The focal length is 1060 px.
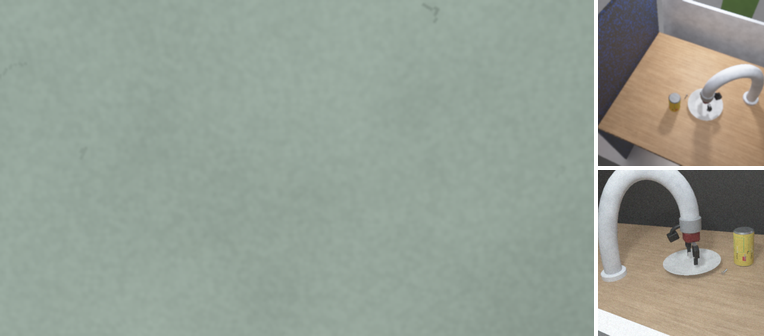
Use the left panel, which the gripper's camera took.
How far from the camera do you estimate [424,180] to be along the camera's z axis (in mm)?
104

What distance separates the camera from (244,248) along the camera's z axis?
109mm

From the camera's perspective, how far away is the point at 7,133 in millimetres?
108

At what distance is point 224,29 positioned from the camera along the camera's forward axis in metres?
0.103

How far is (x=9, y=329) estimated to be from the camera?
11.4 cm

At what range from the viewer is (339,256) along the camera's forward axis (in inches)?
4.24

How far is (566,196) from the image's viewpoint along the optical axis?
0.338 ft

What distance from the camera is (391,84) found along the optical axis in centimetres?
10.2
